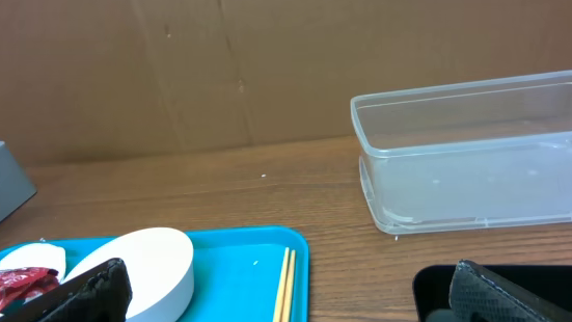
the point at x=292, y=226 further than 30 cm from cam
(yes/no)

yes

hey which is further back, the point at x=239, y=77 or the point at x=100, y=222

point at x=239, y=77

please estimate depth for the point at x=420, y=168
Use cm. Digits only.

32.9

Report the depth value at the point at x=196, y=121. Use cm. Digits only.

64.4

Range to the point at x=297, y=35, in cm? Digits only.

54.9

